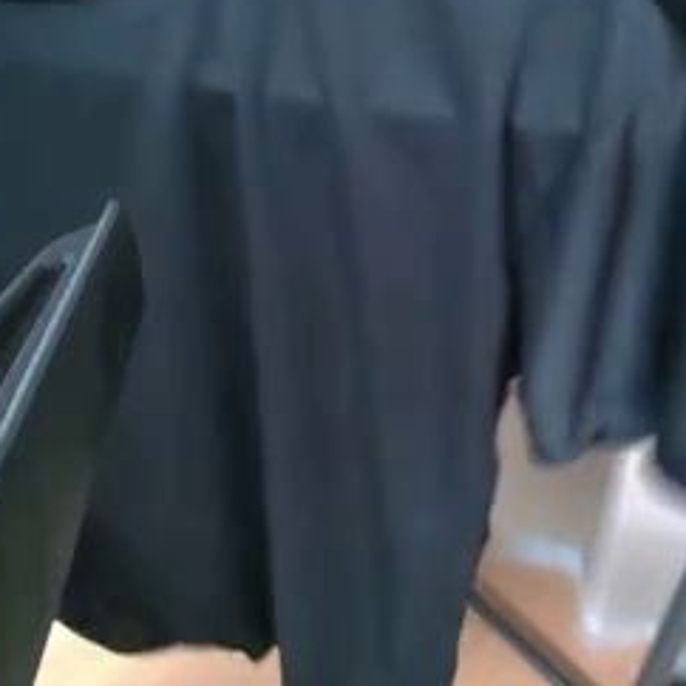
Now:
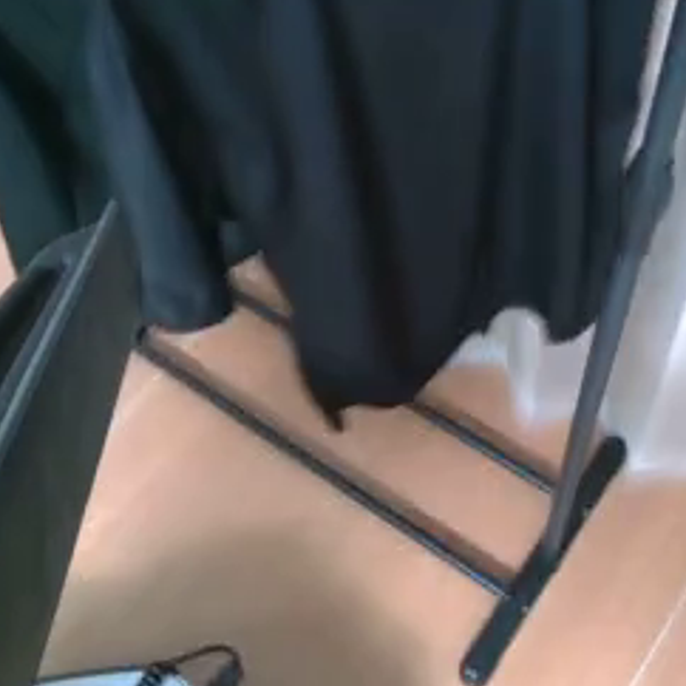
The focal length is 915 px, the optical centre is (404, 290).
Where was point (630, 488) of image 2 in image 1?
out of view
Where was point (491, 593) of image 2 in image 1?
out of view
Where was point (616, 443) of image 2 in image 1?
out of view
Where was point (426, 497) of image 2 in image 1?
out of view
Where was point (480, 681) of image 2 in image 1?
out of view
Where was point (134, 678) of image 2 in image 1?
out of view
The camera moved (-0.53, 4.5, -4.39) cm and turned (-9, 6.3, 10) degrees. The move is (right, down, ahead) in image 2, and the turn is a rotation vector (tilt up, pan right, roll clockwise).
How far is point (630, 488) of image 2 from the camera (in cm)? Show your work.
Same point in image 1: out of view, so can't triangulate
Estimated depth ≈ 128.1 cm
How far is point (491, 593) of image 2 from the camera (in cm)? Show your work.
Same point in image 1: out of view, so can't triangulate
Estimated depth ≈ 121.9 cm
